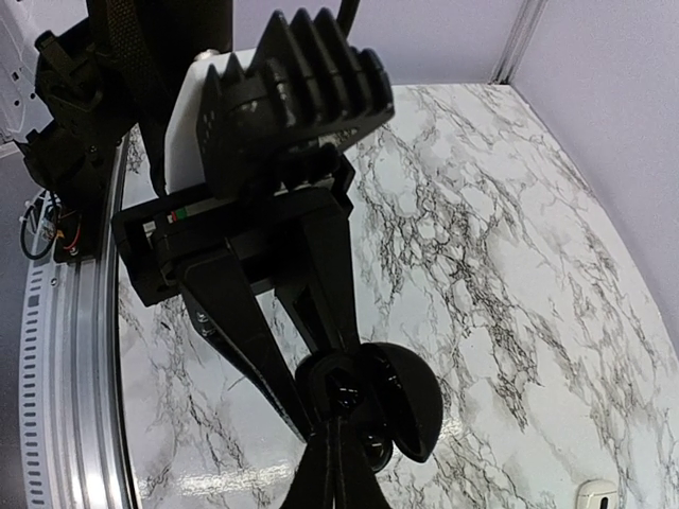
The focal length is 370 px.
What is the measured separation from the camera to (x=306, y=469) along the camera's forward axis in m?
0.069

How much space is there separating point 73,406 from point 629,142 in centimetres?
81.2

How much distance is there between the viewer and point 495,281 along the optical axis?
15.73 inches

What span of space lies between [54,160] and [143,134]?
23.1cm

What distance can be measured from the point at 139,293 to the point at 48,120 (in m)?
0.290

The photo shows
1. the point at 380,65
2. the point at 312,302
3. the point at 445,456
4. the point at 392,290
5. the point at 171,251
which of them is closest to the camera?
the point at 380,65

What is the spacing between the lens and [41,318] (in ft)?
1.086

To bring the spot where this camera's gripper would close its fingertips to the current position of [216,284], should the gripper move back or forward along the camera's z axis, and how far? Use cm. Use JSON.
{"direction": "forward", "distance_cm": 2.2}

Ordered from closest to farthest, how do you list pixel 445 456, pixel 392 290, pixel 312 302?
pixel 312 302 → pixel 445 456 → pixel 392 290

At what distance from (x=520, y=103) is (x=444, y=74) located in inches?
6.54

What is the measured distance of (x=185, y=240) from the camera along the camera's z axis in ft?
0.382

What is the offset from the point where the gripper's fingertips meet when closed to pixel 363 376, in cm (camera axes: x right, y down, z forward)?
(1.0, -1.0, 2.2)

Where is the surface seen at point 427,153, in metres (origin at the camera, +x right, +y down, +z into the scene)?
(0.137, -0.140, 0.496)

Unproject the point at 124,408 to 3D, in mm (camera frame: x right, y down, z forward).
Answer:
(-202, 154, 298)

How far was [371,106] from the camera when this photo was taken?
0.065 metres

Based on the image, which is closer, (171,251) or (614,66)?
(171,251)

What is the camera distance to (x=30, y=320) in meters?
0.328

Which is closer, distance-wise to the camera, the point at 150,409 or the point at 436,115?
the point at 150,409

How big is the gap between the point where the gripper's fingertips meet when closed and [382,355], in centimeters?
3.0

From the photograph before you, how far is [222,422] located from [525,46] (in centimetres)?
80.6

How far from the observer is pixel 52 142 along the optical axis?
0.292 metres

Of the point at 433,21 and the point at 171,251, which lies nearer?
the point at 171,251

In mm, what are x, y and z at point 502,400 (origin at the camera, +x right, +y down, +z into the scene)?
(178, 154, 329)

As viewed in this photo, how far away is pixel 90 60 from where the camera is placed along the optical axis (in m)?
0.154

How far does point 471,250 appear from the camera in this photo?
16.46 inches

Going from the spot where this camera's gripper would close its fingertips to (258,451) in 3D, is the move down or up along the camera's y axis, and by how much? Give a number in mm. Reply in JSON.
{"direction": "down", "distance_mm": 128}

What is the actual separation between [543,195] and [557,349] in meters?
0.237
